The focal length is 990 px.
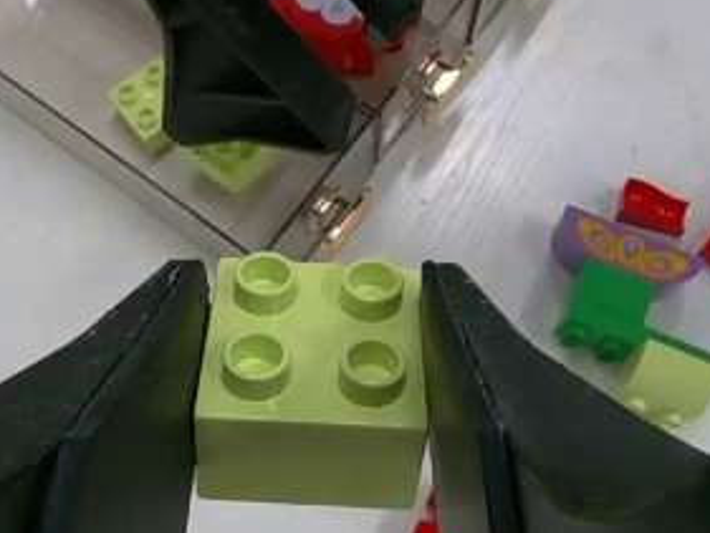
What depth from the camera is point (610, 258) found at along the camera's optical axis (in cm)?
42.6

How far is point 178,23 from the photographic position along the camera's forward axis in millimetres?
273

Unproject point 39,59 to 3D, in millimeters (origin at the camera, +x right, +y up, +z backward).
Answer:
(-158, 104, -485)

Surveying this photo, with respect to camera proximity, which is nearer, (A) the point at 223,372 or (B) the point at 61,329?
(A) the point at 223,372

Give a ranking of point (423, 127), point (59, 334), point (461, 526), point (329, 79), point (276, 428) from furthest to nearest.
1. point (423, 127)
2. point (59, 334)
3. point (329, 79)
4. point (276, 428)
5. point (461, 526)

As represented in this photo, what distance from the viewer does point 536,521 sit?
0.200 feet

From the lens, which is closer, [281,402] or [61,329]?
[281,402]

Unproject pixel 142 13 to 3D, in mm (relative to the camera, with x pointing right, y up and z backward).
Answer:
(-107, 127, -486)

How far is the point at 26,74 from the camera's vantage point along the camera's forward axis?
0.483m

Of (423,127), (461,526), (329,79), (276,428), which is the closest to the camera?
(461,526)

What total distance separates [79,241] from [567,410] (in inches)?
15.67

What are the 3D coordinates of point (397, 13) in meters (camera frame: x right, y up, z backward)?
(0.013, 0.075, -0.287)

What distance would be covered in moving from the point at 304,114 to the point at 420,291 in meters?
0.145

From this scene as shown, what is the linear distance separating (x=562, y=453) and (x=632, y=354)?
0.357 metres

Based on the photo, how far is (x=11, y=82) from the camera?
462 millimetres

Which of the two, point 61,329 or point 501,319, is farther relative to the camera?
point 61,329

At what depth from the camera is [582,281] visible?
423 mm

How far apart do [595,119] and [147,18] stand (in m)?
0.227

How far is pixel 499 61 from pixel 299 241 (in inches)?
5.62

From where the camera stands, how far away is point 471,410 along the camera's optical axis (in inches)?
3.69

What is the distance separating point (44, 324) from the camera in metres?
0.448

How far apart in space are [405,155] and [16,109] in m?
0.190

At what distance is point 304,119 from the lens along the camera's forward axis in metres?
0.287
